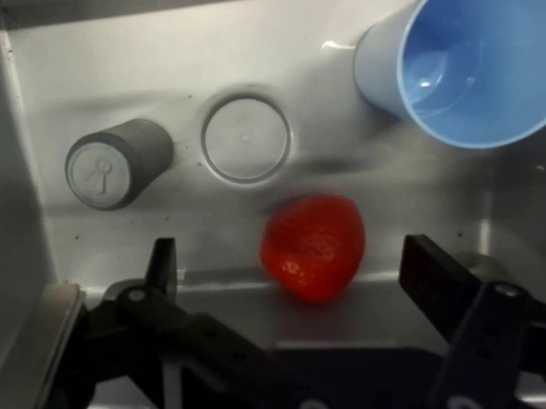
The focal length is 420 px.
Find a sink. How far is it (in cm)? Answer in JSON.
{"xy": [106, 245], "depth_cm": 21.4}
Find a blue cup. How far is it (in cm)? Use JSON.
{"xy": [476, 74], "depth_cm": 14.9}
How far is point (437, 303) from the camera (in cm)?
13.5
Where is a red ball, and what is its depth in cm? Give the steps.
Pixel: (314, 247)
Edge pixels: (275, 214), (357, 271)
Apparent span = sqrt((357 - 275)**2 + (271 - 214)**2) = 100 px
True span ~ 4.2 cm
Distance from the camera = focal length * true span / apparent span = 420 * 4.2 / 100 = 17.6 cm
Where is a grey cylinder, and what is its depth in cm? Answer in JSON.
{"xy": [118, 165], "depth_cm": 14.3}
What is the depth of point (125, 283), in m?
0.218
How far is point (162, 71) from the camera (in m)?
0.189
